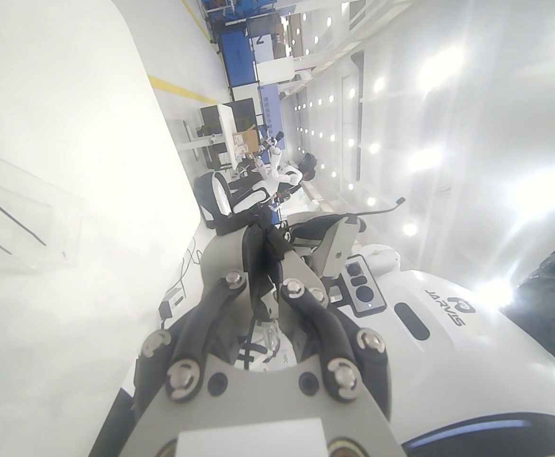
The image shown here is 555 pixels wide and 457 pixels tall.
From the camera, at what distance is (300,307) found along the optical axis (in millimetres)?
82

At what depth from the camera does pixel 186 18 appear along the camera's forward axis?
3.28m

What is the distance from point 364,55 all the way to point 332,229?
255.81 inches

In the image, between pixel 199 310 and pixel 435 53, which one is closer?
pixel 199 310

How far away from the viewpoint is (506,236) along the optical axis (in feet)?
10.59

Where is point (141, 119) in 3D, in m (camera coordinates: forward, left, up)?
(0.531, 0.346, 0.274)

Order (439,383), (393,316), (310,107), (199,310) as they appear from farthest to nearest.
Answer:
(310,107) → (393,316) → (439,383) → (199,310)

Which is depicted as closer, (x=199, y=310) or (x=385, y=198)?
(x=199, y=310)

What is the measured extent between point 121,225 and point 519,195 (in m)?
4.40

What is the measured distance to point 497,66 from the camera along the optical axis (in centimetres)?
292.9

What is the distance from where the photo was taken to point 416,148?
4.23 meters

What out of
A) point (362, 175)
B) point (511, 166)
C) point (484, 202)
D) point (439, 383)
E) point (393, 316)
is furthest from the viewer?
point (362, 175)

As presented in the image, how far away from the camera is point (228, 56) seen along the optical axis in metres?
4.84

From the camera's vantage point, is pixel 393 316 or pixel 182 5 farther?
pixel 182 5

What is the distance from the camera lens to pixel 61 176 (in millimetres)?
291

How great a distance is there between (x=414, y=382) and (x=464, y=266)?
4.72 metres

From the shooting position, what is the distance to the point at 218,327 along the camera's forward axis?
0.254ft

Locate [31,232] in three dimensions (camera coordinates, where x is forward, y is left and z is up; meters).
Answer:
(0.240, 0.294, -0.006)

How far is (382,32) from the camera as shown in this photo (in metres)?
4.45

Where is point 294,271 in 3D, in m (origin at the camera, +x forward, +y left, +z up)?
(0.104, -0.008, -0.022)

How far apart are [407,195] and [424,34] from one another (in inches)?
105.83

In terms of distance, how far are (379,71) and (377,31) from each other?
2.527ft

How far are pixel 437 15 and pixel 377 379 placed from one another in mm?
5323
